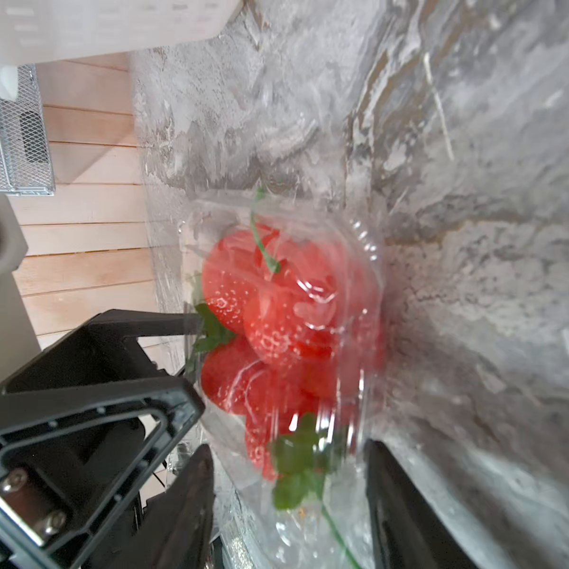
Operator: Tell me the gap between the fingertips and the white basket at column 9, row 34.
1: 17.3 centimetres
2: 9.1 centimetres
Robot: 1
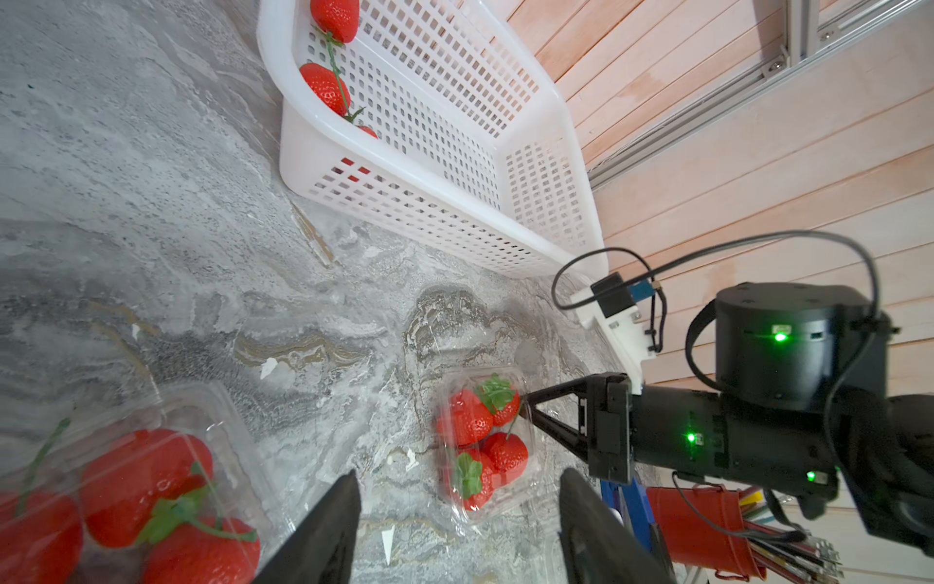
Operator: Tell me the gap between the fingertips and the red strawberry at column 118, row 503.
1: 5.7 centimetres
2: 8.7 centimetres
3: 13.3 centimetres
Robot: 3
